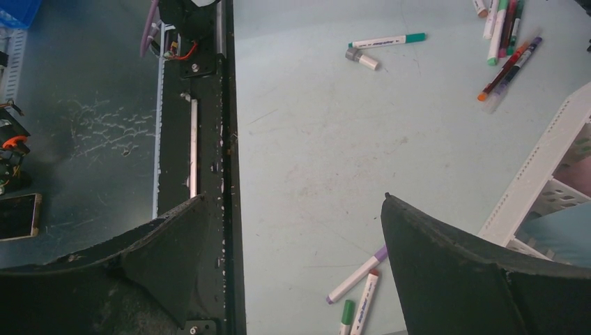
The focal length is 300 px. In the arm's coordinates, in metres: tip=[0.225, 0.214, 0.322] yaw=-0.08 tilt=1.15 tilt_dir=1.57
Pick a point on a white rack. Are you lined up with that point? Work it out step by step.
White rack: at (536, 193)
Going straight down, the gripper lands at: (333, 231)
Gap right in the picture ≈ 0.230 m
Gap up in the picture ≈ 0.032 m
Picture right, in the arm's axes = (cos(yaw), sin(yaw)) = (cos(-0.08), sin(-0.08)) = (0.997, -0.080)
Picture up, in the arm's axes = (-sin(yaw), cos(yaw)) = (0.080, 0.997)
Move = gap right × picture right + gap up × picture up = 0.230 × (0.997, -0.080) + 0.032 × (0.080, 0.997) = (0.232, 0.014) m
New position = tip + move = (0.225, 0.214) + (0.232, 0.014) = (0.457, 0.228) m
Length of the move = √(0.232² + 0.014²) = 0.232 m
Lined up (within 0.02 m)? 0.232 ≥ 0.02, so no
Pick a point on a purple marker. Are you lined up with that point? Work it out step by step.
Purple marker: at (353, 279)
Going straight down, the gripper lands at: (333, 231)
Gap right in the picture ≈ 0.026 m
Gap up in the picture ≈ -0.067 m
Picture right, in the arm's axes = (cos(yaw), sin(yaw)) = (cos(-0.08), sin(-0.08)) = (0.997, -0.080)
Picture up, in the arm's axes = (-sin(yaw), cos(yaw)) = (0.080, 0.997)
Move = gap right × picture right + gap up × picture up = 0.026 × (0.997, -0.080) + (-0.067) × (0.080, 0.997) = (0.021, -0.069) m
New position = tip + move = (0.225, 0.214) + (0.021, -0.069) = (0.246, 0.145) m
Length of the move = √(0.021² + (-0.069)²) = 0.072 m
Lined up (within 0.02 m)? 0.072 ≥ 0.02, so no
